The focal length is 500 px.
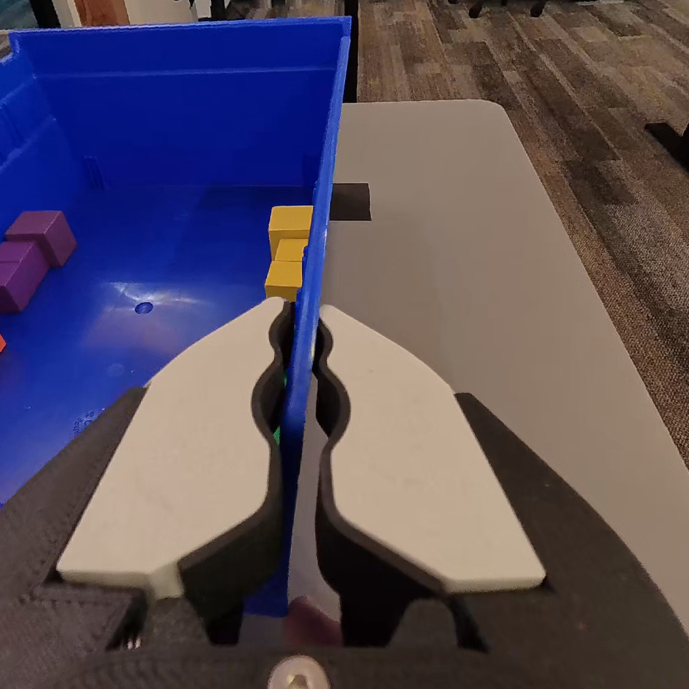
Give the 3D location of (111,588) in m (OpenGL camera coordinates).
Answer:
(-0.030, -0.031, -0.061)

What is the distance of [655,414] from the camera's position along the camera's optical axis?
0.748 ft

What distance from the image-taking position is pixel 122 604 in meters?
0.059

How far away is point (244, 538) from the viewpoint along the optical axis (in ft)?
0.225

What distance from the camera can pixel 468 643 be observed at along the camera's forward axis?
62 millimetres

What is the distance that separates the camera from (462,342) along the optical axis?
0.255 metres

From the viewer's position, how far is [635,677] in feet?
0.194

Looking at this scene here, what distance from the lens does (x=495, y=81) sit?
2639mm

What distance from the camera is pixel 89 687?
0.048 meters

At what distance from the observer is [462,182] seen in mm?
362
